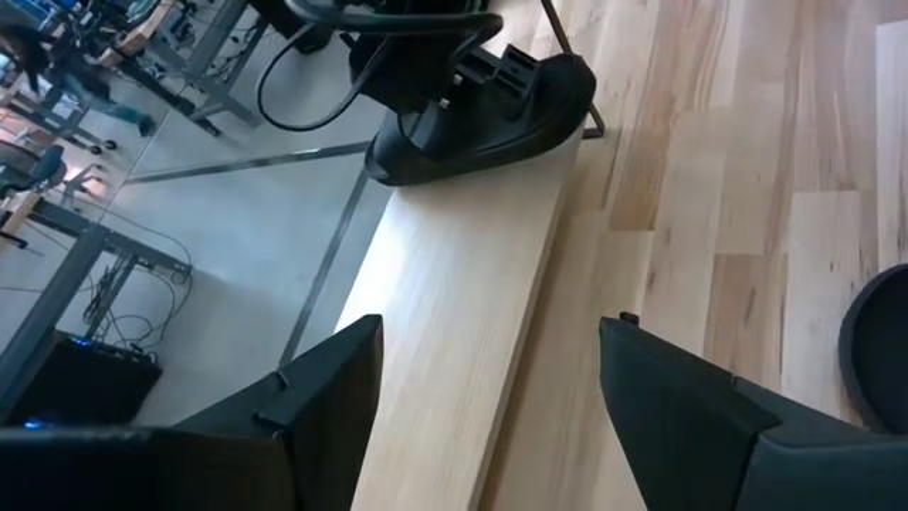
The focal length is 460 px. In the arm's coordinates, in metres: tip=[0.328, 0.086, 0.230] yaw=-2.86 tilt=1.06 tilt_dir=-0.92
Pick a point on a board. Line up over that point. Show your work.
Board: pixel (454, 327)
Where the gripper would land: (695, 482)
Offset right in the image ≈ -0.148 m
Offset up in the image ≈ 0.127 m
Image right, in the arm's axes = (cos(yaw), sin(yaw)) = (cos(-2.86), sin(-2.86)) = (-0.961, -0.278)
Image up, in the arm's axes = (-sin(yaw), cos(yaw)) = (0.278, -0.961)
Move = offset right × image right + offset up × image up = -0.148 × (-0.961, -0.278) + 0.127 × (0.278, -0.961) = (0.178, -0.081) m
New position = tip + move = (0.328, 0.086) + (0.178, -0.081) = (0.506, 0.005) m
Distance to move = √(0.178² + (-0.081)²) = 0.196 m
Lined up before the move (within 0.02 m)? 0.196 ≥ 0.02, so no
